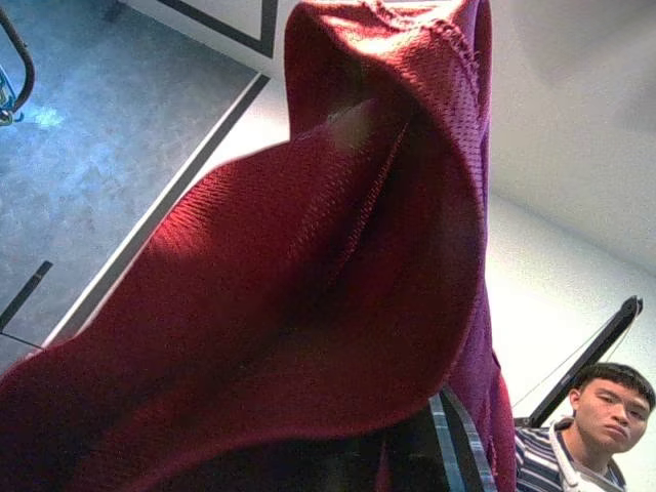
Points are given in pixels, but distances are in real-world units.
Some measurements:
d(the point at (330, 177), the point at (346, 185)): 0.003 m
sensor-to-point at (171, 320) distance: 0.071 m
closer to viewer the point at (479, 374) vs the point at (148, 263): the point at (148, 263)
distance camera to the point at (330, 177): 0.077 m
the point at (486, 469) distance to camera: 0.066 m
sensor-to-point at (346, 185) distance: 0.078 m
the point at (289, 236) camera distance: 0.075 m
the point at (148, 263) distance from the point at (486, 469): 0.066 m
